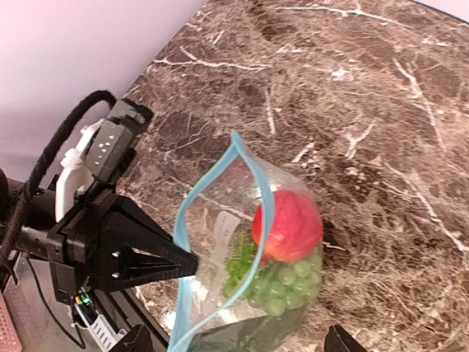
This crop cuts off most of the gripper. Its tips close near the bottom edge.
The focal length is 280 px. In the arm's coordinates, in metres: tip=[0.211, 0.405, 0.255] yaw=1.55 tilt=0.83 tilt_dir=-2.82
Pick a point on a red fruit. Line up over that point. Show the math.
Red fruit: at (297, 231)
Where the gripper would land: (310, 304)
Offset right in the image ≈ -0.002 m
Offset up in the image ≈ 0.074 m
Image right, in the arm's axes = (cos(yaw), sin(yaw)) = (cos(1.55), sin(1.55)) = (0.021, 1.000)
Image up, in the arm's axes = (-sin(yaw), cos(yaw)) = (-1.000, 0.021)
Move = offset right * image right + offset up * image up = -0.002 * (0.021, 1.000) + 0.074 * (-1.000, 0.021) = (-0.074, 0.000) m
New position = tip + move = (0.211, 0.405) + (-0.074, 0.000) = (0.137, 0.405) m
Distance to move = sqrt((-0.074)^2 + 0.000^2) = 0.074 m
Lined up already (within 0.02 m)? 0.074 >= 0.02, so no
